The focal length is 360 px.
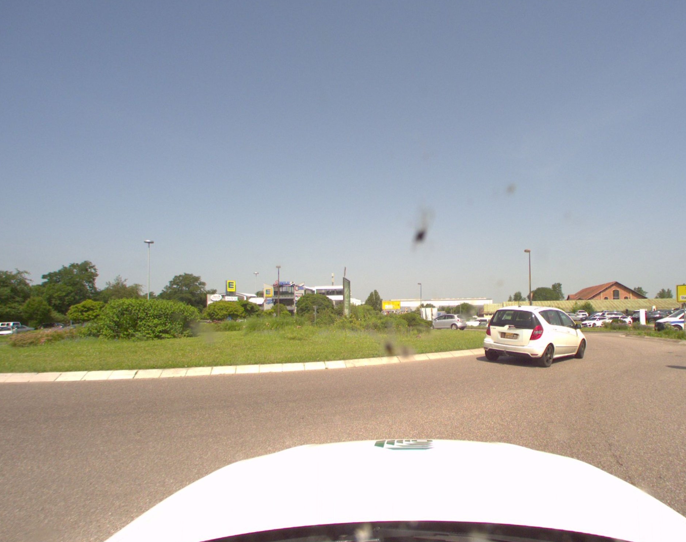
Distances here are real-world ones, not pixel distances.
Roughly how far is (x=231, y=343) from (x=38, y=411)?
6972 mm

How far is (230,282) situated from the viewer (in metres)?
67.4

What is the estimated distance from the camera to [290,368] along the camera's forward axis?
8.65 metres

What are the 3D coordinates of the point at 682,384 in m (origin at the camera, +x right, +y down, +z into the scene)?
(6.64, 2.17, 5.86)

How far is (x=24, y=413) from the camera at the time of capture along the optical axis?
19.0 ft

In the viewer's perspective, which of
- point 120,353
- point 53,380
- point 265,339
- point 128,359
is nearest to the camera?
point 53,380

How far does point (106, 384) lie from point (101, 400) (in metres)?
1.51

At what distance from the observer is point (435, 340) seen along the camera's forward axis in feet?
44.0

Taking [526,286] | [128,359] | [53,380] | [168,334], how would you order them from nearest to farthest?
[53,380] < [128,359] < [168,334] < [526,286]

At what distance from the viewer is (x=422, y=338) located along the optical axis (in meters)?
14.3

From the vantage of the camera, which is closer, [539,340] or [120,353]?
[539,340]

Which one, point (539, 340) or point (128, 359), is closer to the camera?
point (539, 340)

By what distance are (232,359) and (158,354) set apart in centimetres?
305

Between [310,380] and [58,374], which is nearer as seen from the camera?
[310,380]

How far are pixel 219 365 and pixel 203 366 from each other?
0.32m

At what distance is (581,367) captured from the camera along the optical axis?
7874 mm

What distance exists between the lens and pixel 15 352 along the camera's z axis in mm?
13369

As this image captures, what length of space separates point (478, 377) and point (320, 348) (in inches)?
210

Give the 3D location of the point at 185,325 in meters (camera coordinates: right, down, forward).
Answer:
(-6.93, 2.49, 17.29)

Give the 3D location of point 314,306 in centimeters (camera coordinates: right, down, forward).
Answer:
(-346, 487, 4956)

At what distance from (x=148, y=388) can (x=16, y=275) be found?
336 feet

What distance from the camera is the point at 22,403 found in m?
6.36

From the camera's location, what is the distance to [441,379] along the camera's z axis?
6914 millimetres
